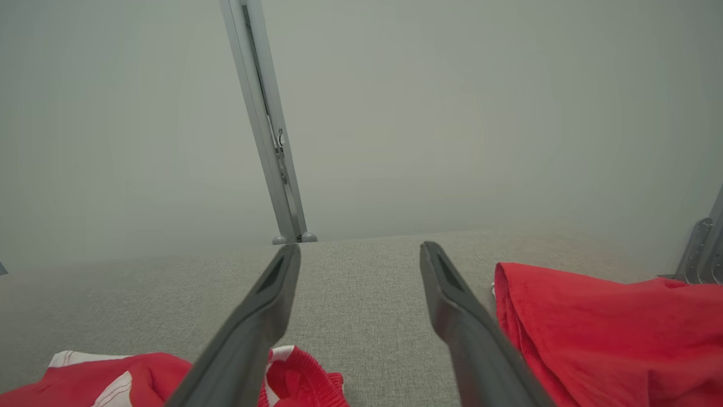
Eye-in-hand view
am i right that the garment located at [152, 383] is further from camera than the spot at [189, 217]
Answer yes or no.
No

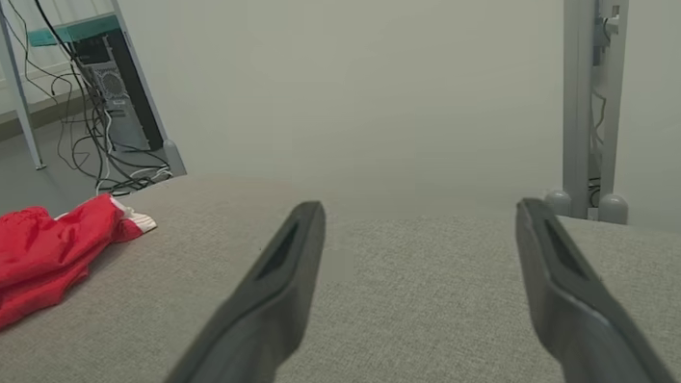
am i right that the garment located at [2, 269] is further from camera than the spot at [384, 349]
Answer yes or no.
Yes

